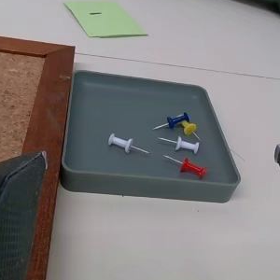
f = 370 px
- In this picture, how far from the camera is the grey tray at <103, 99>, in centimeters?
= 23.9
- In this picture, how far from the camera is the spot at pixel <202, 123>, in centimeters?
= 25.0
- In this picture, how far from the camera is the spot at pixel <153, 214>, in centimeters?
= 18.4
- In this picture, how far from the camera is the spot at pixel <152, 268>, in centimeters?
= 15.7
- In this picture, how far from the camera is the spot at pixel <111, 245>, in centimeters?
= 16.1
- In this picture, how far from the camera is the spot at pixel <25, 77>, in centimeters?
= 21.9
